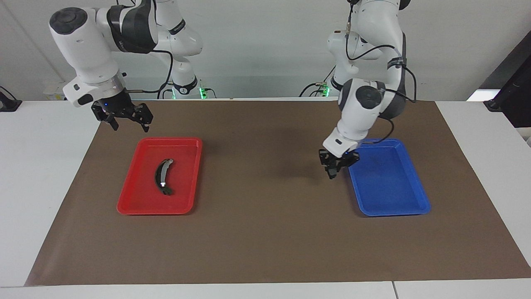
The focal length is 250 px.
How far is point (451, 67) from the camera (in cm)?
190.0
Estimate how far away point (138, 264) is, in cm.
80.8
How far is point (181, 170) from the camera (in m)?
1.008
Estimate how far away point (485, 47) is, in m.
1.774
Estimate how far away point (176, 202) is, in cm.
92.9
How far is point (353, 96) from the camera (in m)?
0.653
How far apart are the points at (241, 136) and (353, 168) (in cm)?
48.7
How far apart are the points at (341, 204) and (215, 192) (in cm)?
47.0
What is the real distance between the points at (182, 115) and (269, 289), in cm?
81.5
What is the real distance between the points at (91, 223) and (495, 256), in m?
1.369
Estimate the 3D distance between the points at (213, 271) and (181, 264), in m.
0.105
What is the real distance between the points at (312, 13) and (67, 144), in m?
1.450
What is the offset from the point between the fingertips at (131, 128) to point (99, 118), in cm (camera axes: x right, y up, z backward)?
-6.2, 2.6, 5.7
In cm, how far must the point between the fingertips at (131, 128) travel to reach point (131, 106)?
11.3
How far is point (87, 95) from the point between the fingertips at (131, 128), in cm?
20.5
